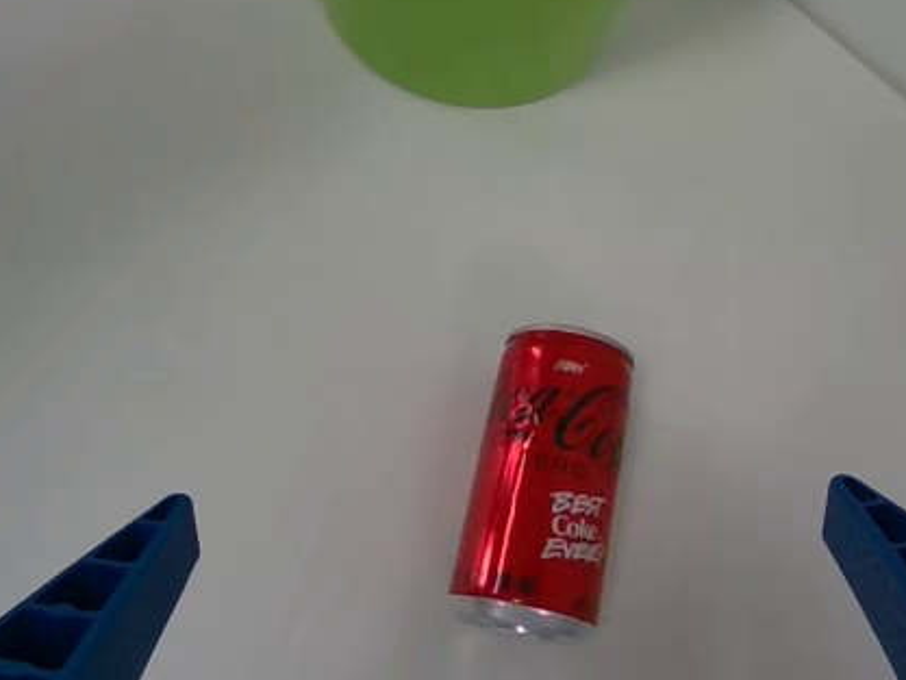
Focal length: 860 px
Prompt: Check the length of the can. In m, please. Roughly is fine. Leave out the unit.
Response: 0.10

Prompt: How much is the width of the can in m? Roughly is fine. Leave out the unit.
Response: 0.05

